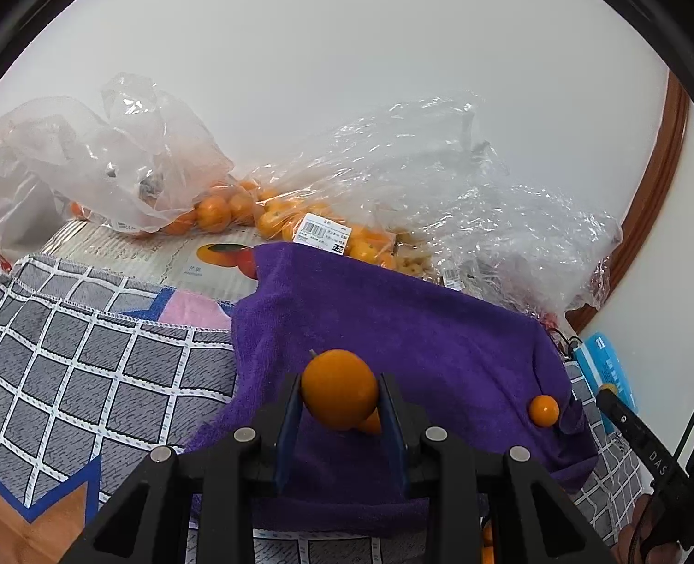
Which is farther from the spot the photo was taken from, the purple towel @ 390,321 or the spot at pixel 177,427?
the purple towel @ 390,321

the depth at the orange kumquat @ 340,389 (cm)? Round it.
10 cm

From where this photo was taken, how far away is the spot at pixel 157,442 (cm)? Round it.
11 cm

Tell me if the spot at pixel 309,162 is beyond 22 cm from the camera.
yes

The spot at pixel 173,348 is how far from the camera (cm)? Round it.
16 cm

